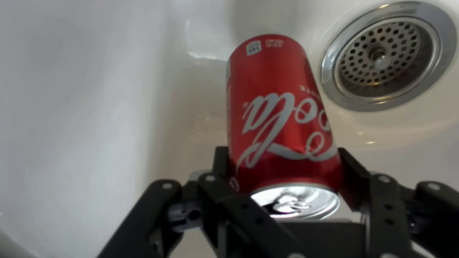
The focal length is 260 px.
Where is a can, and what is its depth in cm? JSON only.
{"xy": [285, 167], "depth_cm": 12.8}
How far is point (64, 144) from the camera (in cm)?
10.7
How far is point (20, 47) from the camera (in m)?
0.081
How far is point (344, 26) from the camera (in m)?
0.219
